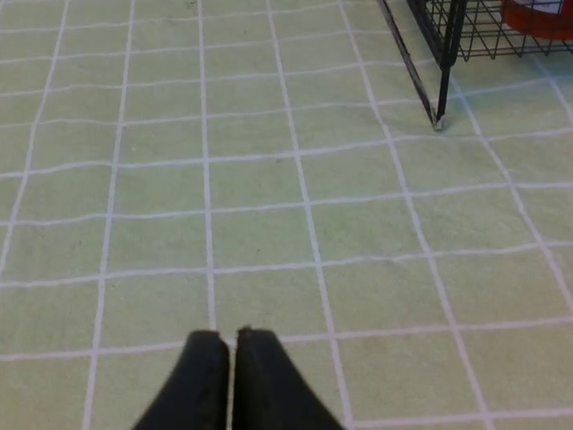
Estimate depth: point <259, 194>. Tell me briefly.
14.2 inches from the camera.
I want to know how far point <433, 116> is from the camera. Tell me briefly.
It's about 15.7 inches away.
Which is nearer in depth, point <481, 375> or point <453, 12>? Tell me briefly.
Should be point <481, 375>.
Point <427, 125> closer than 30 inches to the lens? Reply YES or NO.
YES
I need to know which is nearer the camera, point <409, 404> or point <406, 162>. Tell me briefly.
Point <409, 404> is nearer.
